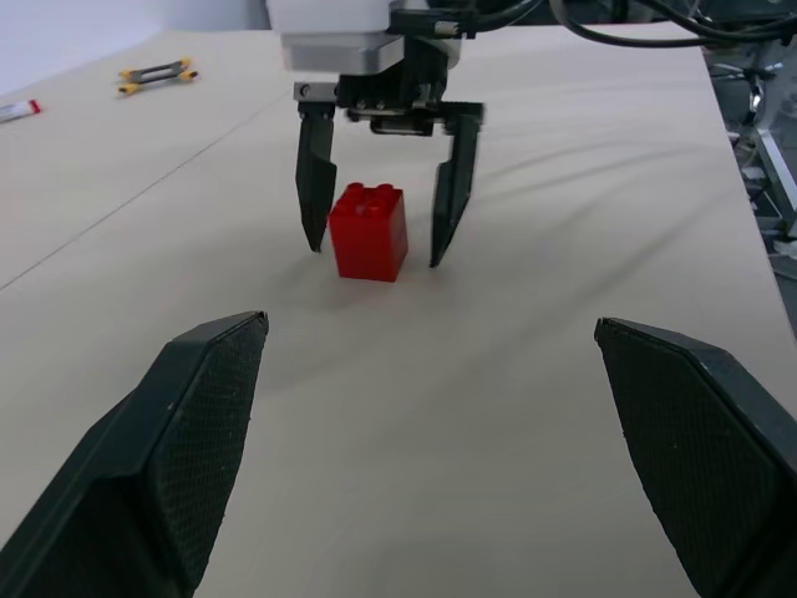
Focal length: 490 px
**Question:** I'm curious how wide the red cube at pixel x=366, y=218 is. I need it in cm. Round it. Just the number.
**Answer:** 4

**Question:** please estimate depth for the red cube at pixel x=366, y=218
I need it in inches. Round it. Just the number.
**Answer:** 10

